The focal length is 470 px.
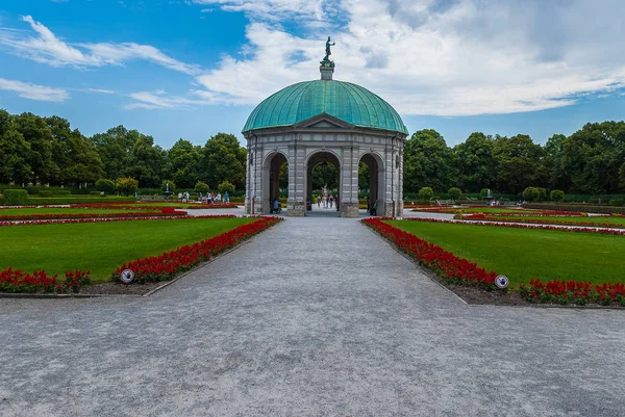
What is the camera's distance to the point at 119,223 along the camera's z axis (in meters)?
30.6

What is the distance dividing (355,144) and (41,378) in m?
37.3

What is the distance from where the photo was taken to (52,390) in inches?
224

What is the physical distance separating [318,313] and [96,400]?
4730mm

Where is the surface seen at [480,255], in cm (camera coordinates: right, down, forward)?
(623, 174, 1728)

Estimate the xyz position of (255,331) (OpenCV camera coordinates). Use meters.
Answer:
(-0.99, 2.15, 8.15)

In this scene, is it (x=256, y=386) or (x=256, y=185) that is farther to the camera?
(x=256, y=185)

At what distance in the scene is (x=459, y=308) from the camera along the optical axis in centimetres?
1009

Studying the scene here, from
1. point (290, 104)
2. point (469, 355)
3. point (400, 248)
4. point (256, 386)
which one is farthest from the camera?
point (290, 104)

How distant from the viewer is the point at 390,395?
18.6 feet

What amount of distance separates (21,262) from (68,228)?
13.0m

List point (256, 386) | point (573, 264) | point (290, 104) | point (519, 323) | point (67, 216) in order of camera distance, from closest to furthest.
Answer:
1. point (256, 386)
2. point (519, 323)
3. point (573, 264)
4. point (67, 216)
5. point (290, 104)

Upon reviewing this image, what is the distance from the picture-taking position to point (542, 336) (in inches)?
322

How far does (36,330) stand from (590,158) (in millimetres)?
83823

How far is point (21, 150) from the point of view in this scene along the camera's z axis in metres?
71.1

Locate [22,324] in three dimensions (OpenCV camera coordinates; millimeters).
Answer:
(-5268, 2118, 8477)

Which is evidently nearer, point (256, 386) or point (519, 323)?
point (256, 386)

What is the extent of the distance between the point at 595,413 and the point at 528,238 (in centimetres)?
1952

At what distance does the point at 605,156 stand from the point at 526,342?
250ft

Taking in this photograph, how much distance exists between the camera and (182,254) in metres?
15.2

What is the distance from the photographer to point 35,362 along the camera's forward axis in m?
6.56

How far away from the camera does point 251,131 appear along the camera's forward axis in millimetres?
44312
